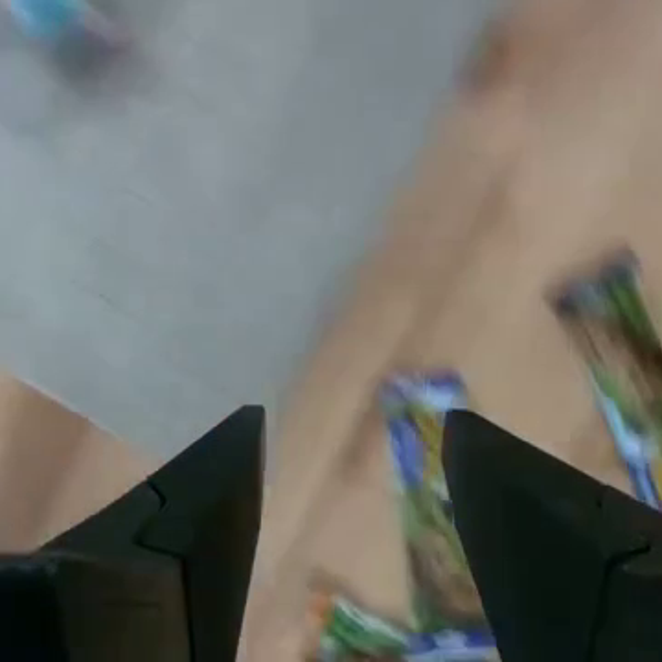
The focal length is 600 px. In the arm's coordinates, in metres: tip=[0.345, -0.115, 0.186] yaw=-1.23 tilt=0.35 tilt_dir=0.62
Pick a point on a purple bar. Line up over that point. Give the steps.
Purple bar: at (423, 515)
Where the gripper would land: (370, 371)
Gap right in the picture ≈ 0.026 m
Gap up in the picture ≈ -0.068 m
Picture right, in the arm's axes = (cos(yaw), sin(yaw)) = (cos(-1.23), sin(-1.23)) = (0.334, -0.942)
Picture up, in the arm's axes = (-sin(yaw), cos(yaw)) = (0.942, 0.334)
Move = gap right × picture right + gap up × picture up = 0.026 × (0.334, -0.942) + (-0.068) × (0.942, 0.334) = (-0.055, -0.047) m
Target = tip + move = (0.345, -0.115) + (-0.055, -0.047) = (0.290, -0.162) m
Length of the move = √((-0.055)² + (-0.047)²) = 0.072 m
Lined up to begin with (within 0.02 m)? 0.072 ≥ 0.02, so no
